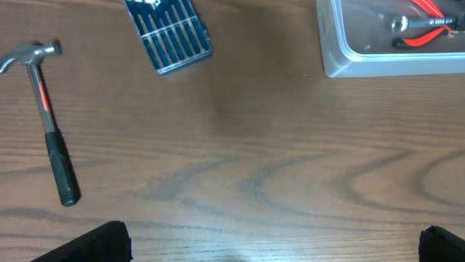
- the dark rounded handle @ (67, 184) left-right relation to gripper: Left.
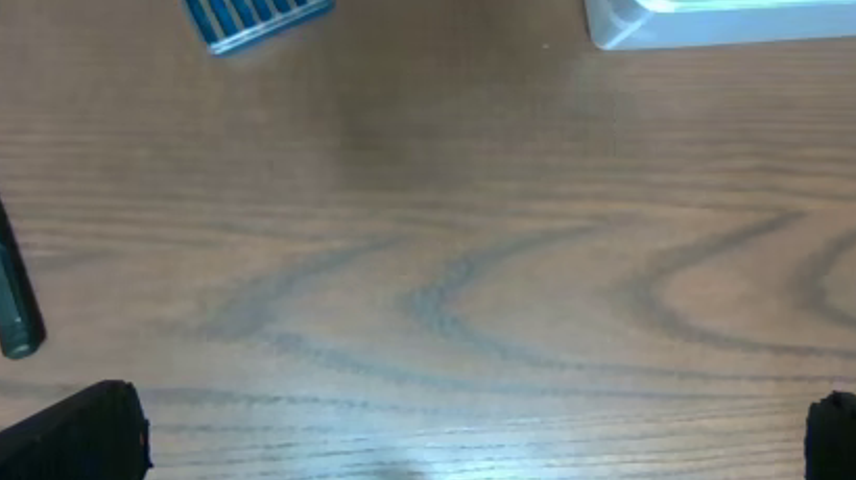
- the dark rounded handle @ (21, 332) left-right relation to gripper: Left.
